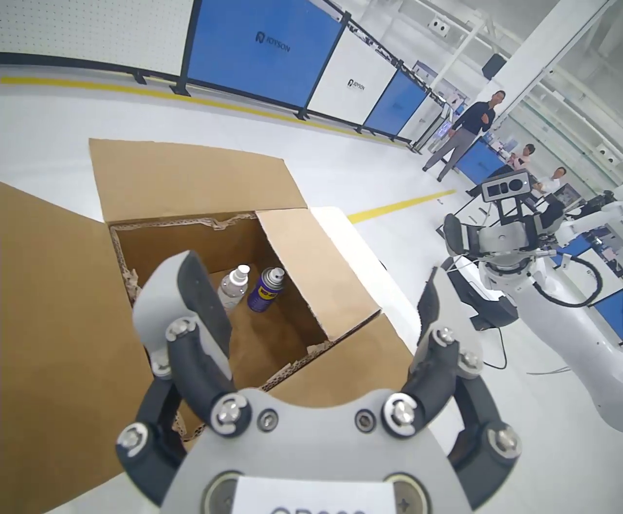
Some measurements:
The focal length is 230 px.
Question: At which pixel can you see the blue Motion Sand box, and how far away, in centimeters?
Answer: Not in the image

Question: what depth is the white pump cap at
(Unit: centimeters) A rough figure will do.
Answer: About 32 centimeters

Question: As seen in the photo, which lies farther from the camera: the blue spray can or the spot at pixel x=180, y=25?
Answer: The spot at pixel x=180, y=25

Question: Checking: how far is the spot at pixel x=350, y=119 from my camera right now? (Unit: centimeters) A rough figure will do.
Answer: About 350 centimeters

